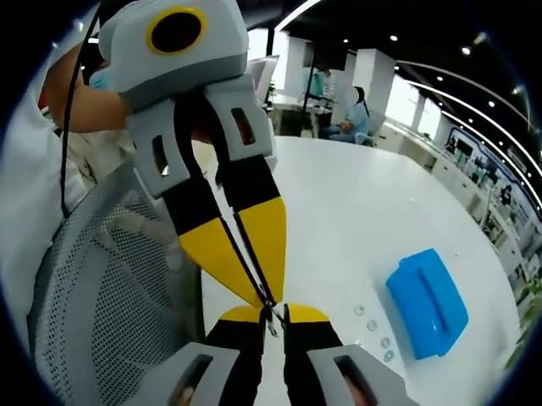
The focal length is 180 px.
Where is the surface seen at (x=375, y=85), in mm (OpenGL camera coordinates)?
(2009, 2545, -2399)

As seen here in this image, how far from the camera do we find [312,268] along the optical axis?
0.25 meters

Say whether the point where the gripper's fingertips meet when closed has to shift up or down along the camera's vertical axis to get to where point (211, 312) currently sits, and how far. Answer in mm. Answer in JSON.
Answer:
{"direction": "down", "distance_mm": 56}

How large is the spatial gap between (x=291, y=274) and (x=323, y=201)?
19.4cm

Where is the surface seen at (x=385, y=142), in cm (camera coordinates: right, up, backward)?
(194.9, 126.2, -247.9)

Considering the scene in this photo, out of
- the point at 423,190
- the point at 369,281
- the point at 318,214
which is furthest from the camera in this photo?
the point at 423,190

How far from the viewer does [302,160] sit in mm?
523

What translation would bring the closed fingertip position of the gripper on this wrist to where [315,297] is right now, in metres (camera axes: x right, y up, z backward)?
(0.052, -0.047, -0.090)

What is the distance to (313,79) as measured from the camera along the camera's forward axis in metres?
1.27

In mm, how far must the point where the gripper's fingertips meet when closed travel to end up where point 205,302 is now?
121

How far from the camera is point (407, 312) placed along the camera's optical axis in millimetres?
176

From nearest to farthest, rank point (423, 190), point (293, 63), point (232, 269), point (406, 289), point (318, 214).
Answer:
point (232, 269) → point (406, 289) → point (318, 214) → point (423, 190) → point (293, 63)

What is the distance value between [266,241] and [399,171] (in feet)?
2.60

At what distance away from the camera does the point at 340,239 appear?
11.66 inches

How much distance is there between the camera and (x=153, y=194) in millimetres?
70

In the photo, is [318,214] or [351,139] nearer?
[318,214]

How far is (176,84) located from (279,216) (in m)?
0.09

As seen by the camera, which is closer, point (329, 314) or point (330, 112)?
point (329, 314)

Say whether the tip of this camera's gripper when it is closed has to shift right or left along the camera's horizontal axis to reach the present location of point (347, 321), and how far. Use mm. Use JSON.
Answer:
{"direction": "right", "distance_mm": 93}

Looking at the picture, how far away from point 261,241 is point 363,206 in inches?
14.61

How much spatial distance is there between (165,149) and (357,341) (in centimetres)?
26.7

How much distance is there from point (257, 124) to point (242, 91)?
2.2cm

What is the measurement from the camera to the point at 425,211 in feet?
1.34

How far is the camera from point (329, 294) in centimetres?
21.9

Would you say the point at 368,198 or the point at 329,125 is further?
the point at 329,125

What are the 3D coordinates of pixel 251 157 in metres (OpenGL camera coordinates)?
(-0.010, 0.027, -0.079)

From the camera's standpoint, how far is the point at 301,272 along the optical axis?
0.24m
